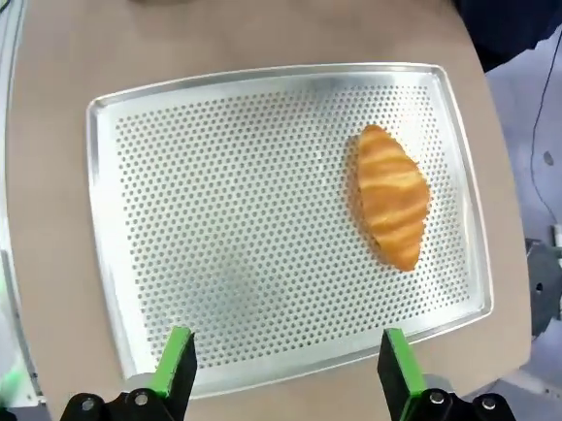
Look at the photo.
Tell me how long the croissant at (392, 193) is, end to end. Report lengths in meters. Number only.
0.137

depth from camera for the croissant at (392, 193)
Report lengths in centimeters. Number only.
30.5

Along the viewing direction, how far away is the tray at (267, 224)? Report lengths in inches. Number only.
13.0

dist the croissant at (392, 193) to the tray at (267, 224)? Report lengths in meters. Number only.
0.120

